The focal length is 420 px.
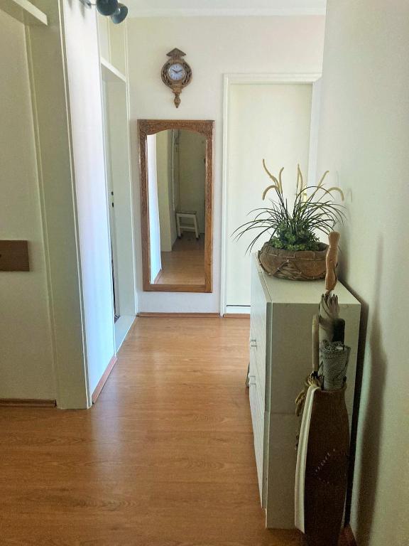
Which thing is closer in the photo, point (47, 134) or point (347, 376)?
point (347, 376)

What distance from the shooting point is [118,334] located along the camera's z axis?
343 cm

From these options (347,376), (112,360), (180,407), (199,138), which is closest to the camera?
(347,376)

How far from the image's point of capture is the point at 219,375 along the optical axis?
110 inches

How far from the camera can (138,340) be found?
3363 mm

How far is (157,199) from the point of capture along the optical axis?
12.1 ft

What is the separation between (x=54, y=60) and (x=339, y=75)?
52.8 inches

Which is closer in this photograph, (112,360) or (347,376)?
(347,376)

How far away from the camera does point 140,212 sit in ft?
12.1

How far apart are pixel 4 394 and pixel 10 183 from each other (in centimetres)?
121

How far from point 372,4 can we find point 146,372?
92.4 inches

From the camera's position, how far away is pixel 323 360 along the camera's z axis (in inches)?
51.1

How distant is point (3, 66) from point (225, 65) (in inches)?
74.5

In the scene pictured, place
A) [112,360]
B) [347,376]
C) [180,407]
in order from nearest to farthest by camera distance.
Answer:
[347,376] → [180,407] → [112,360]

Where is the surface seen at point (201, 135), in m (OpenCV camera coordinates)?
(-0.03, -1.15, 3.49)

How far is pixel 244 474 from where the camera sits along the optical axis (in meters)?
1.91

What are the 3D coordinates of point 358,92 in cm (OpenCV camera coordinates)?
(59, -69, 160)

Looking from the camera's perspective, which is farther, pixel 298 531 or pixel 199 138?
pixel 199 138

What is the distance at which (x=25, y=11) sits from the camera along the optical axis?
1810mm

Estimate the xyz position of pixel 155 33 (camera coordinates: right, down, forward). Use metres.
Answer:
(-0.40, -1.92, 3.33)

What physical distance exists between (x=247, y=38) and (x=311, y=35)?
498 mm

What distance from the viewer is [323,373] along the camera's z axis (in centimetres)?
133

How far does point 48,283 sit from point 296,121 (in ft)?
8.11
